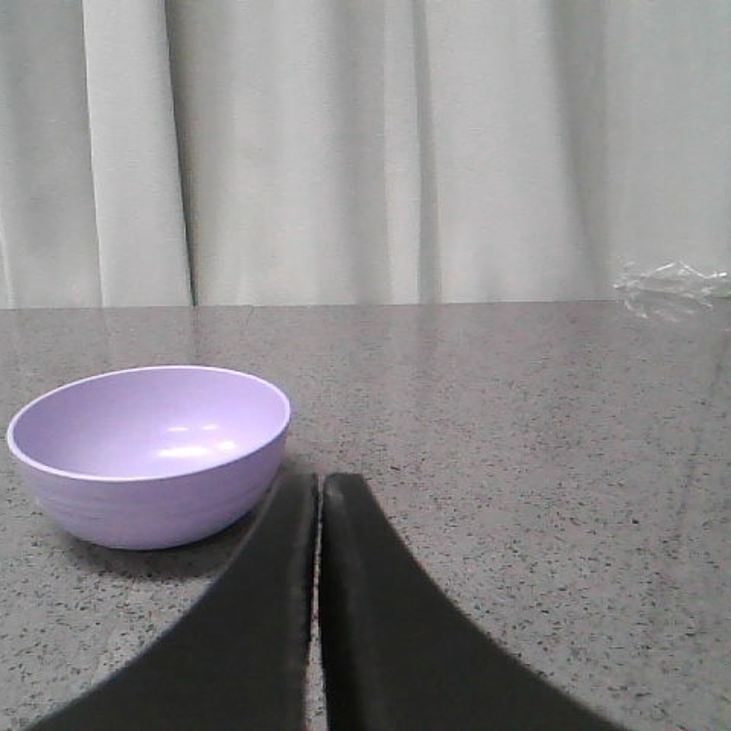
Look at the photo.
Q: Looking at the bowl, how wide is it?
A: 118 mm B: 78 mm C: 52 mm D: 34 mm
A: A
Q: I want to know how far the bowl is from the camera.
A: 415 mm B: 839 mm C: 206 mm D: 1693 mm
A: A
